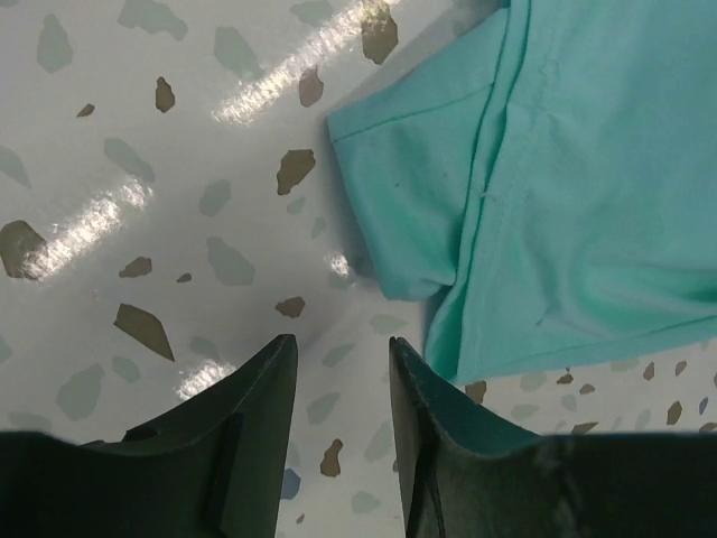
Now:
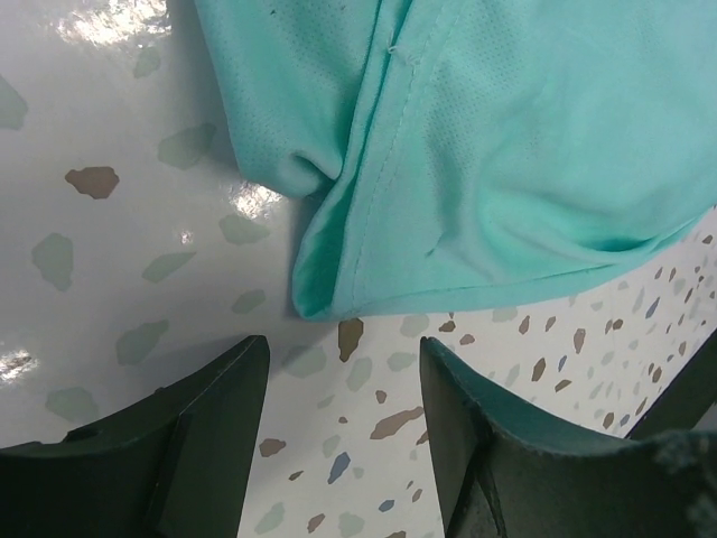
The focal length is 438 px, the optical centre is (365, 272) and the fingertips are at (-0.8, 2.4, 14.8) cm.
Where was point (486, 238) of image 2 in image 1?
[592, 305]
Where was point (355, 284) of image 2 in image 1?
[475, 358]
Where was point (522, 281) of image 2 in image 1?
[636, 335]
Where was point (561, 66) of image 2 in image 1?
[636, 167]
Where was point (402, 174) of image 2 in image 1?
[505, 272]
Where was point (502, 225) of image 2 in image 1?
[607, 294]
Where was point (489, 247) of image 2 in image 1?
[594, 312]
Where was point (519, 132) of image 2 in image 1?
[605, 224]
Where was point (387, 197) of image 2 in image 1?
[494, 290]
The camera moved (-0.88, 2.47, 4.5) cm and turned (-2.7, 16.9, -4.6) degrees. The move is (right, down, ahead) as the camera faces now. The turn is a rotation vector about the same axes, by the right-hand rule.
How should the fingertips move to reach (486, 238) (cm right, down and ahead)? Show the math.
In image 1: (592, 305)
Lens distortion: small
Corrected for the turn = (592, 305) rotated by (2.7, -16.9, 4.6) degrees = (444, 293)
Disparity in y = 293 - 238 = 55 px
Pixels from centre = 293 - 272 = 21 px
Depth = (focal length · move down - pixels from centre · move ahead) / disparity = (438 · 2.47 - 21 · 4.5) / 55 = (1081.86 - 94.5) / 55 = 987.36 / 55 = 18.0 cm
Right of the camera = (x - centre x) · depth / focal length = (486 - 365) · 18.0 / 438 = 5.0 cm
Down from the camera = (y - centre y) · depth / focal length = (238 - 272) · 18.0 / 438 = -1.4 cm
Offset = (right, down, depth) - fingertips = (5.0, -1.4, 18.0) - (-0.8, 2.4, 14.8) = (5.8, -3.8, 3.2) cm
Would closing now pinch that exact spot? no
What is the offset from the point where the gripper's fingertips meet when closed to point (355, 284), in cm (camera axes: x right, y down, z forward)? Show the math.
In image 1: (475, 358)
Lens distortion: small
Corrected for the turn = (475, 358) rotated by (2.7, -16.9, 4.6) degrees = (337, 338)
Disparity in y = 338 - 284 = 54 px
Pixels from centre = 338 - 272 = 66 px
Depth = (focal length · move down - pixels from centre · move ahead) / disparity = (438 · 2.47 - 66 · 4.5) / 54 = (1081.86 - 297) / 54 = 784.86 / 54 = 14.5 cm
Right of the camera = (x - centre x) · depth / focal length = (355 - 365) · 14.5 / 438 = -0.3 cm
Down from the camera = (y - centre y) · depth / focal length = (284 - 272) · 14.5 / 438 = 0.4 cm
Offset = (right, down, depth) - fingertips = (-0.3, 0.4, 14.5) - (-0.8, 2.4, 14.8) = (0.5, -2.0, -0.3) cm
Would closing now pinch that exact spot? maybe
